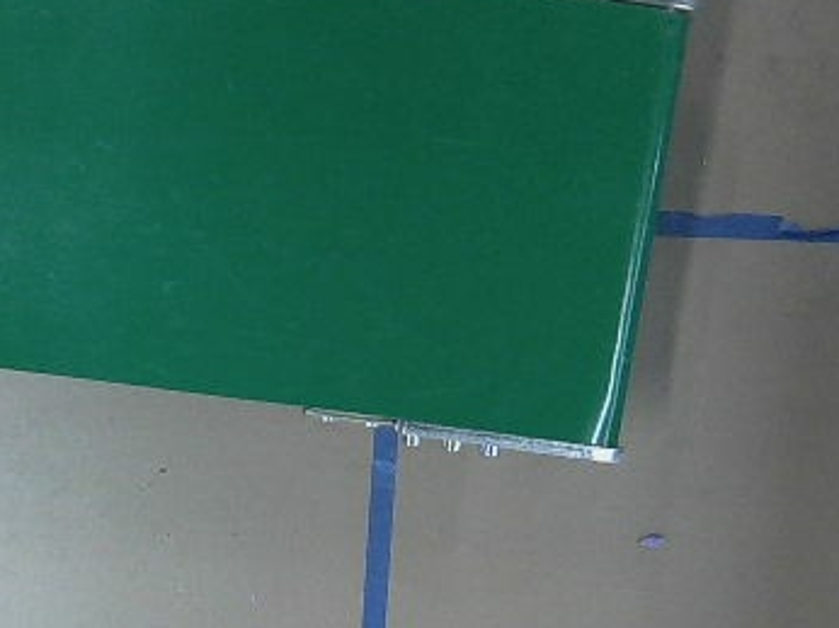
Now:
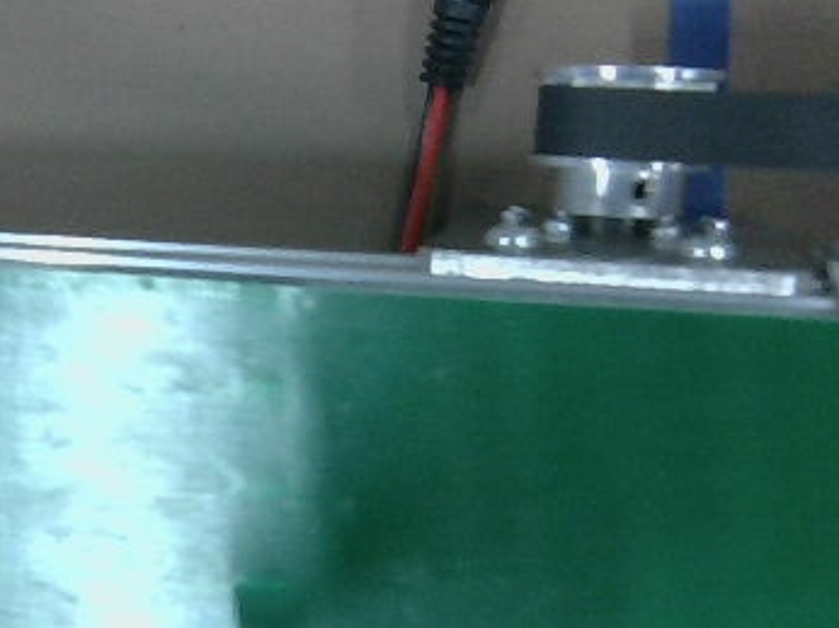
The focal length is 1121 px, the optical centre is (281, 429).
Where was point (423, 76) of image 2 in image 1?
out of view
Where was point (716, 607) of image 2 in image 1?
[421, 105]
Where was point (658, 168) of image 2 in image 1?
out of view
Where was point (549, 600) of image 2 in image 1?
[357, 104]
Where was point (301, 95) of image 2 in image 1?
out of view
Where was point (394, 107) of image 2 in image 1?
out of view
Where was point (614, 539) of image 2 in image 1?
[383, 77]
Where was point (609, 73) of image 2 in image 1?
out of view
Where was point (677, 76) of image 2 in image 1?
out of view
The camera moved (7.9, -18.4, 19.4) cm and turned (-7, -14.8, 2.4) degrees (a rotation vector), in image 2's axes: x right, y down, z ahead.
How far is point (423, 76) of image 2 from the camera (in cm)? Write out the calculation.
Same point in image 1: out of view, so can't triangulate
Depth by eye ≈ 20.4 cm
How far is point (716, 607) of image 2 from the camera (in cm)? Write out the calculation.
Same point in image 1: (421, 105)
Lens distortion: small
With the camera's turn undone = (421, 105) rotated by (7, 14.8, -2.4) degrees = (728, -92)
Shift in y = -92 - 607 = -699 px
Pixels from centre = -92 - 429 = -521 px
Depth = (focal length · move down - pixels from centre · move ahead) / shift = (1121 · (-18.4) - (-521) · 19.4) / (-699) = (-20626.4 - (-10107.4)) / (-699) = -10519 / (-699) = 15.0 cm
